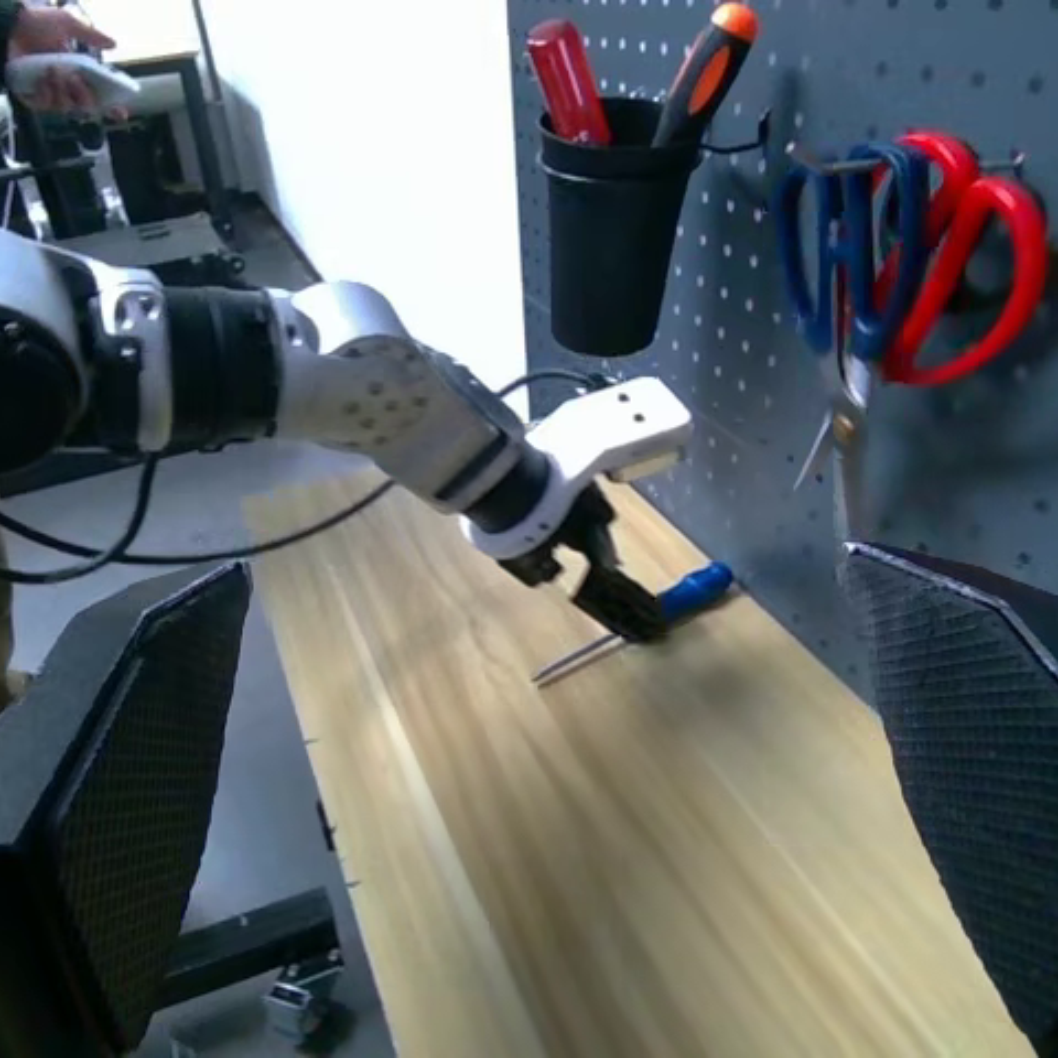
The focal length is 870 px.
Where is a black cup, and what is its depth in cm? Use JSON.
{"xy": [616, 197], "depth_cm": 42.6}
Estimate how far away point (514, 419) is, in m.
0.42
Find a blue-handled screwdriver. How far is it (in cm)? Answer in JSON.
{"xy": [697, 589], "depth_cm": 55.0}
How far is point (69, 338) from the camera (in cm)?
28.4
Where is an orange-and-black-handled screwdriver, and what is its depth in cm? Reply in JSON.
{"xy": [724, 45], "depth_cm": 38.3}
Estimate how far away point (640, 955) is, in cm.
36.5
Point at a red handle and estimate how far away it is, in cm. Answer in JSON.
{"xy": [988, 197], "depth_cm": 28.3}
